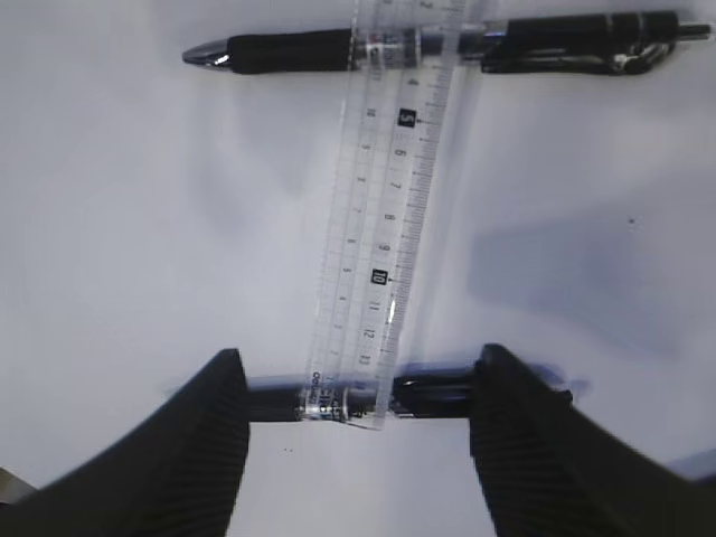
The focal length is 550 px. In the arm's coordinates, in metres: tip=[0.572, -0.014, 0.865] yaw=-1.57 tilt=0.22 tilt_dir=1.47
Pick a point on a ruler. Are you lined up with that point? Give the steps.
Ruler: pixel (383, 224)
Going straight down, the gripper lands at: (393, 251)
Offset right in the image ≈ -0.004 m
Offset up in the image ≈ 0.008 m
Image right, in the arm's axes = (cos(yaw), sin(yaw)) = (cos(-1.57), sin(-1.57)) = (0.001, -1.000)
Image up, in the arm's axes = (-sin(yaw), cos(yaw)) = (1.000, 0.001)
Move = offset right · image right + offset up · image up = -0.004 · (0.001, -1.000) + 0.008 · (1.000, 0.001) = (0.008, 0.004) m
New position = tip + move = (0.572, -0.014) + (0.008, 0.004) = (0.580, -0.010) m
Length of the move = √(0.008² + 0.004²) = 0.009 m
Lined up (within 0.02 m)? 0.009 < 0.02, so yes
